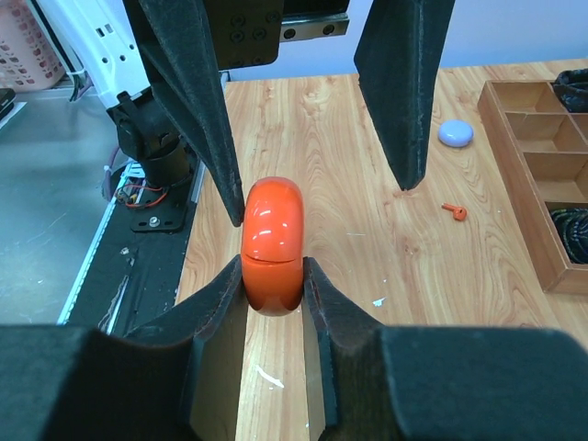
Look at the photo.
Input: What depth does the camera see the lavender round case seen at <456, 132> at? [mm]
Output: 525
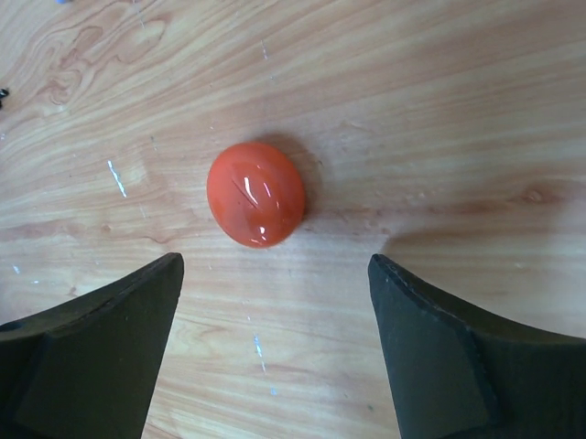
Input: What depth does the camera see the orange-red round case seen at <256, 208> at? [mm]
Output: 153
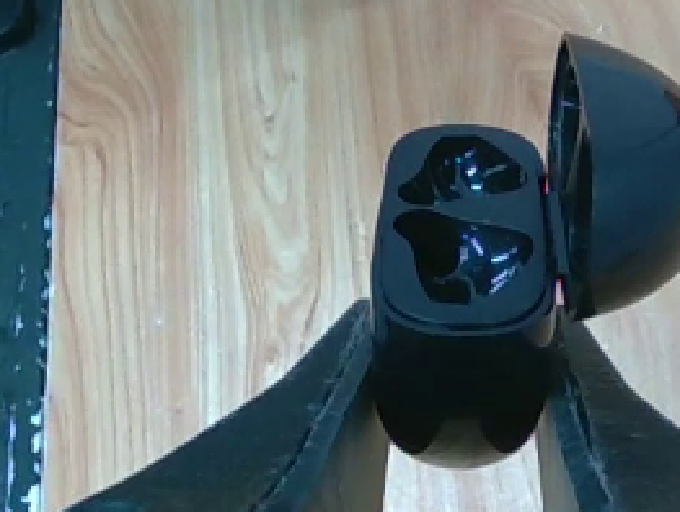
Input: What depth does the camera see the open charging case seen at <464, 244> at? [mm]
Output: 117
